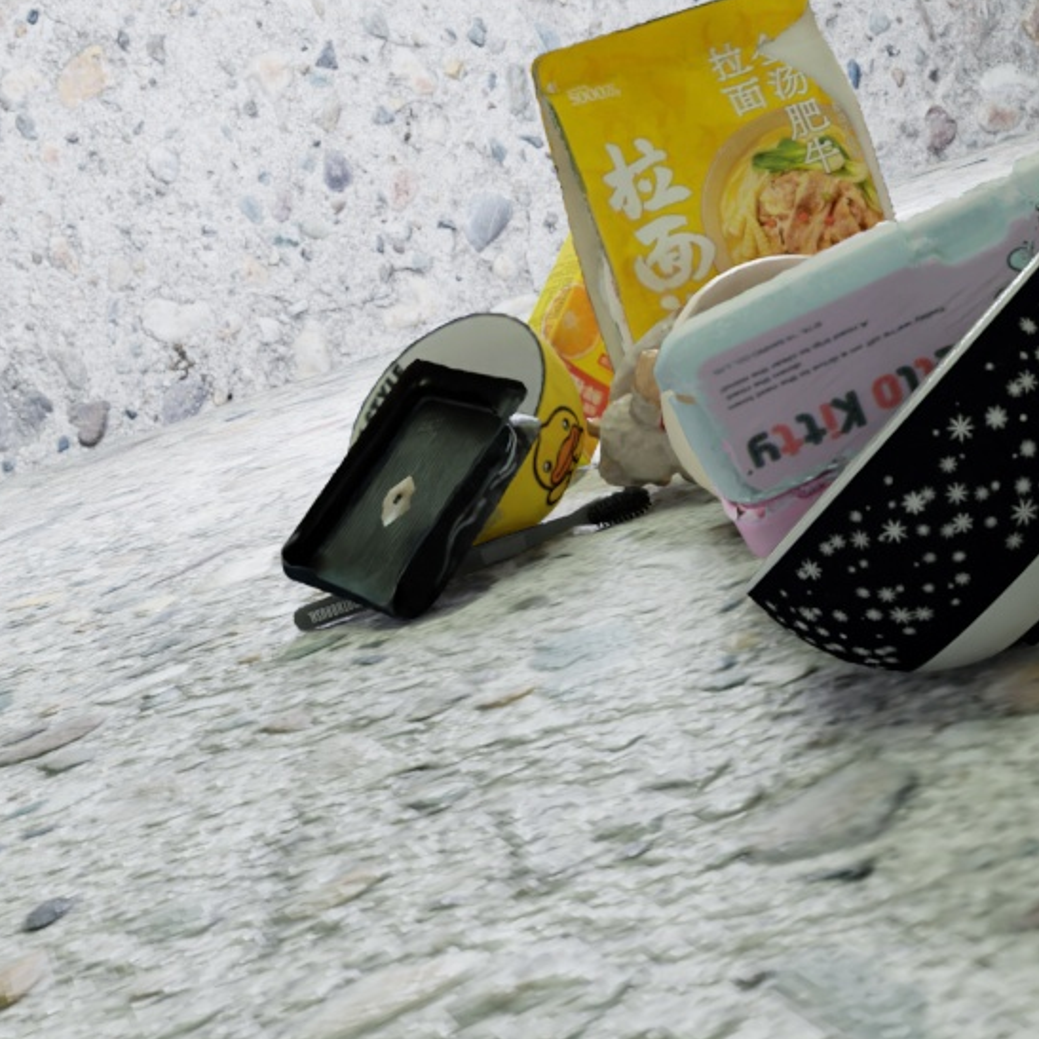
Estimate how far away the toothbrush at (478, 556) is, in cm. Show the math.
Opposite edges: (294, 623), (651, 495)
Actual size across the view ≈ 16.8 cm
Size in the image = sqrt((651 - 294)^2 + (623 - 495)^2) = 379 px
Focal length ≈ 1740 px
Depth = focal length * actual size / size in the image = 1740 * 16.8 / 379 = 77.1 cm
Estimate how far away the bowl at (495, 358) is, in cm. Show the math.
Opposite edges: (401, 351), (567, 489)
Actual size across the view ≈ 10.2 cm
Size in the image = sqrt((567 - 401)^2 + (489 - 351)^2) = 216 px
Depth = focal length * actual size / size in the image = 1740 * 10.2 / 216 = 82.2 cm
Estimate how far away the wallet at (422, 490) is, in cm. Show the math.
Opposite edges: (493, 376), (343, 602)
Actual size across the view ≈ 11.8 cm
Size in the image = sqrt((493 - 343)^2 + (602 - 376)^2) = 271 px
Depth = focal length * actual size / size in the image = 1740 * 11.8 / 271 = 75.8 cm
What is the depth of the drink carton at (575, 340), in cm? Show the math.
Opposite edges: (551, 268), (598, 419)
Actual size across the view ≈ 8.9 cm
Size in the image = sqrt((598 - 551)^2 + (419 - 268)^2) = 158 px
Depth = focal length * actual size / size in the image = 1740 * 8.9 / 158 = 98.0 cm
